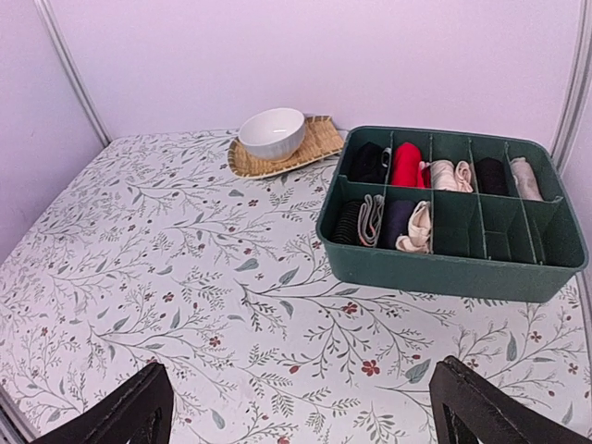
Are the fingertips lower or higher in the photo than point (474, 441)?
Higher
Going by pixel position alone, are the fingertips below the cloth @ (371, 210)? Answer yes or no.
Yes
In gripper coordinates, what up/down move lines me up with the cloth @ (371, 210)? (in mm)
58 millimeters down
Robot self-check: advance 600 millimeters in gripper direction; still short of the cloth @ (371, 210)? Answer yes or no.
No
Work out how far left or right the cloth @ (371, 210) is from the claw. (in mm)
87 millimeters to the right
